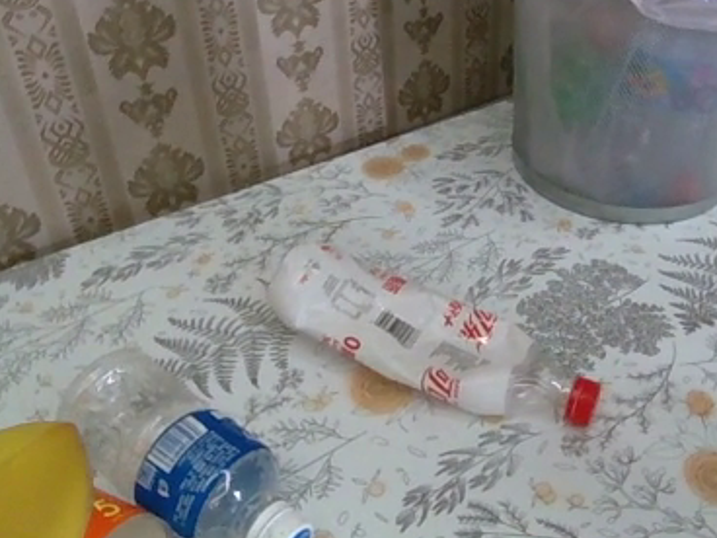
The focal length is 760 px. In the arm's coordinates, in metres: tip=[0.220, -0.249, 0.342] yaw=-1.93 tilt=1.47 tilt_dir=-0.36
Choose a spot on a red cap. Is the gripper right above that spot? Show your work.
Red cap: pixel (581, 406)
Spot straight below the gripper: below the picture
Error right in the picture ≈ 0.084 m
Error up in the picture ≈ 0.268 m
Picture right, in the arm's axes = (cos(yaw), sin(yaw)) = (cos(-1.93), sin(-1.93)) = (-0.352, -0.936)
Picture up, in the arm's axes = (-sin(yaw), cos(yaw)) = (0.936, -0.352)
Move = error right × picture right + error up × picture up = 0.084 × (-0.352, -0.936) + 0.268 × (0.936, -0.352) = (0.221, -0.173) m
Goal = tip + move = (0.220, -0.249) + (0.221, -0.173) = (0.441, -0.422) m
Length of the move = √(0.221² + (-0.173)²) = 0.281 m
Lined up (within 0.02 m)? 0.281 ≥ 0.02, so no
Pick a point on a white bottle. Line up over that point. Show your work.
White bottle: pixel (178, 457)
Spot straight below the gripper: below the picture
Error right in the picture ≈ -0.141 m
Error up in the picture ≈ 0.197 m
Picture right, in the arm's axes = (cos(yaw), sin(yaw)) = (cos(-1.93), sin(-1.93)) = (-0.352, -0.936)
Picture up, in the arm's axes = (-sin(yaw), cos(yaw)) = (0.936, -0.352)
Move = error right × picture right + error up × picture up = -0.141 × (-0.352, -0.936) + 0.197 × (0.936, -0.352) = (0.234, 0.063) m
Goal = tip + move = (0.220, -0.249) + (0.234, 0.063) = (0.454, -0.186) m
Length of the move = √(0.234² + 0.063²) = 0.242 m
Lined up before the move (within 0.02 m)? 0.242 ≥ 0.02, so no
